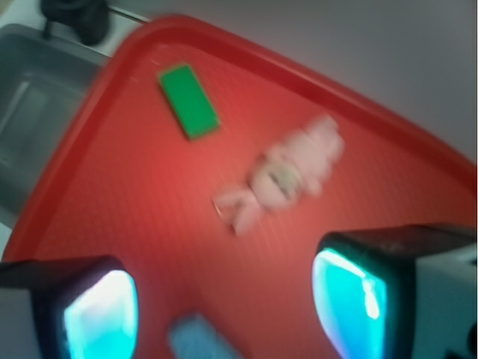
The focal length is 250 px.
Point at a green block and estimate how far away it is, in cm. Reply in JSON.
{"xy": [188, 99], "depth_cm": 19.8}
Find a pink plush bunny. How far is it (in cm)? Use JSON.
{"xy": [293, 168], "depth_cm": 18.3}
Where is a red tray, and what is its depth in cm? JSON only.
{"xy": [125, 190], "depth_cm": 19.8}
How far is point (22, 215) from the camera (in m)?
0.178
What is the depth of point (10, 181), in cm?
19.9
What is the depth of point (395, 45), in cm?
24.0
